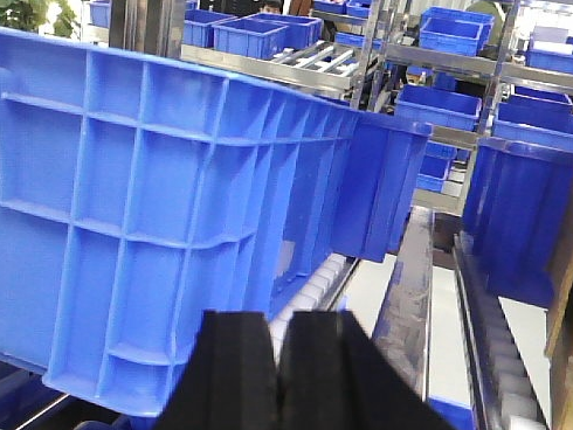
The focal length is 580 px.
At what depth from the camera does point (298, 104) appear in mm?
322

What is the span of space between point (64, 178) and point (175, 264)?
2.44 inches

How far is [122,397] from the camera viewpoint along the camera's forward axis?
0.866 ft

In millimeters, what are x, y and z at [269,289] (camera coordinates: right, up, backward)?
(-10, -47, -365)

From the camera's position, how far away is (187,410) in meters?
0.083

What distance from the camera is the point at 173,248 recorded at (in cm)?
25.1

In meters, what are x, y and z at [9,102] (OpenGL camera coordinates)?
(-0.120, 0.049, -0.250)

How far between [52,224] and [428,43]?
7.449 feet

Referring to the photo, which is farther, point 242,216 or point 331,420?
point 242,216

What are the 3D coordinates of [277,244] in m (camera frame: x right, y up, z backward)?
(-0.005, -0.018, -0.359)

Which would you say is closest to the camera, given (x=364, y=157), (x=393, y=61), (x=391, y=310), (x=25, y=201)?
(x=25, y=201)

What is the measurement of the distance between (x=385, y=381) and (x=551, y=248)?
1.830 feet

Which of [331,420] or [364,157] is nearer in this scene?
[331,420]

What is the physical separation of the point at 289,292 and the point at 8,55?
0.266 meters

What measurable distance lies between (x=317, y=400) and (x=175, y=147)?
168 mm

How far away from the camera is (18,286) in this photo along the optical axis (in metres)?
0.270

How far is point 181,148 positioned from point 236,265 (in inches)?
3.26

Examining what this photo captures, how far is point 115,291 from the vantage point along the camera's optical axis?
251mm

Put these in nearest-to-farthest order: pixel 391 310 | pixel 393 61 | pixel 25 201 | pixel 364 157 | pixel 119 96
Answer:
pixel 119 96
pixel 25 201
pixel 391 310
pixel 364 157
pixel 393 61

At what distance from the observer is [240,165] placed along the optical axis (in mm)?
270

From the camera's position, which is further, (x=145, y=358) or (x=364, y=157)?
(x=364, y=157)

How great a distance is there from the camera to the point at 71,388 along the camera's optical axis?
0.266 meters

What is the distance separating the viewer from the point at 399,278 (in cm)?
51.9
